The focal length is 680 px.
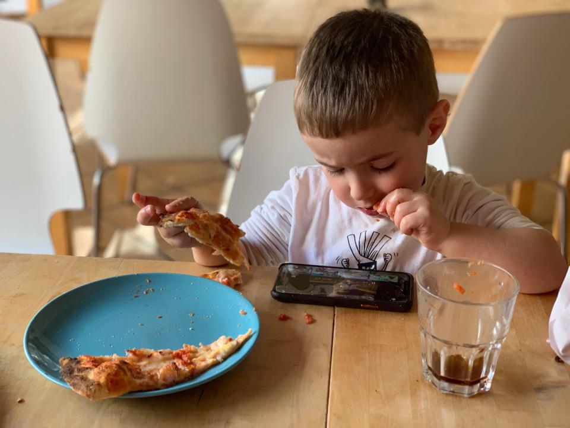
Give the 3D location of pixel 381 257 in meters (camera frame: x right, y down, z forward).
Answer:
(0.16, 0.07, 1.15)

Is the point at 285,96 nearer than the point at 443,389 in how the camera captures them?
No

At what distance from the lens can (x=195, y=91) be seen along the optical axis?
210 centimetres

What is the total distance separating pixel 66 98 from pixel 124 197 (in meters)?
1.27

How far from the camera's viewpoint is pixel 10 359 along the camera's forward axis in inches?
30.3

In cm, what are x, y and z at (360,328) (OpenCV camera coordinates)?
(9, 14, 83)

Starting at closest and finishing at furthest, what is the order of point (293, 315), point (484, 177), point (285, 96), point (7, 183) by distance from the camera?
point (293, 315)
point (285, 96)
point (7, 183)
point (484, 177)

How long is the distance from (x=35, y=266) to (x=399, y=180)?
545 millimetres

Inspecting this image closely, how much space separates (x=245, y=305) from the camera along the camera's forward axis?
2.84ft

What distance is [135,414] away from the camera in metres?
0.68

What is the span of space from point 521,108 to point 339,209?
3.28ft

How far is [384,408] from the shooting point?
69 cm

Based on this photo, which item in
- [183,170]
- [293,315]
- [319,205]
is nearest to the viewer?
[293,315]

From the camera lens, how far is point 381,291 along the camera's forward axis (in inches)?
35.2

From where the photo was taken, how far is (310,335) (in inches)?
32.3

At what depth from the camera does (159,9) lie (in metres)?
2.01

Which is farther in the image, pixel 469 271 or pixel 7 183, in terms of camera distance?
pixel 7 183

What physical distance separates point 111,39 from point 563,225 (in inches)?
63.1

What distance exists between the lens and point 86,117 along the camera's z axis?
2.15 metres

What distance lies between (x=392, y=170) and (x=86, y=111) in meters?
1.41

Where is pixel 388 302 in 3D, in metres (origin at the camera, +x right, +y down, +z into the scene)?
(0.13, 0.11, 0.87)

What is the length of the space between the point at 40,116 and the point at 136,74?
45cm

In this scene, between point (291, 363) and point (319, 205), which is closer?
point (291, 363)
